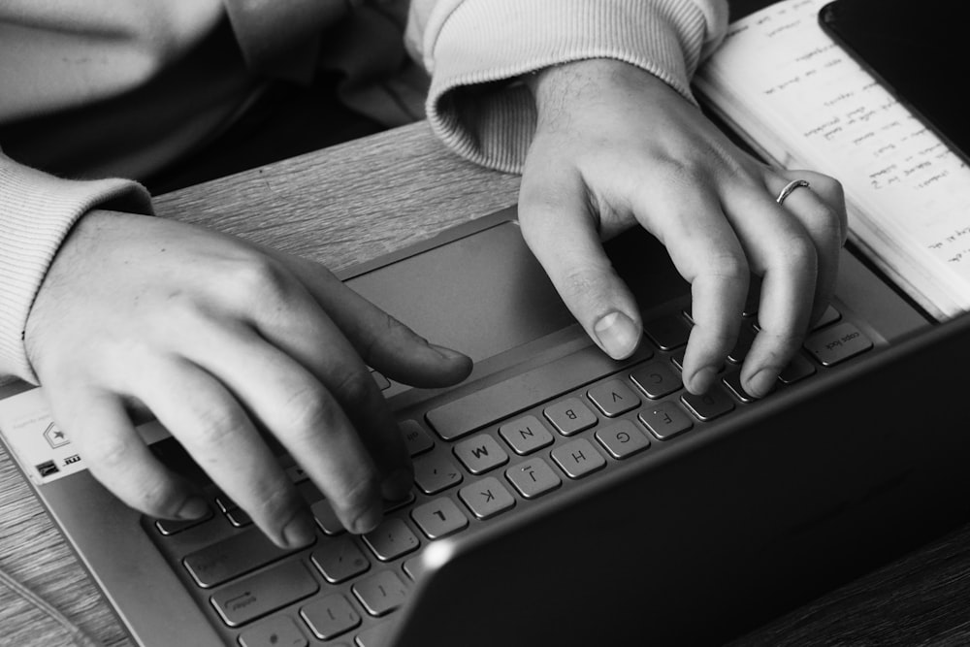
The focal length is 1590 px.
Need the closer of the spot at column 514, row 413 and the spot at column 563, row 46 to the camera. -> the spot at column 514, row 413
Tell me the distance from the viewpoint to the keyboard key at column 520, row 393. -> 0.643 m
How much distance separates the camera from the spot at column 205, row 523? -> 0.591 m
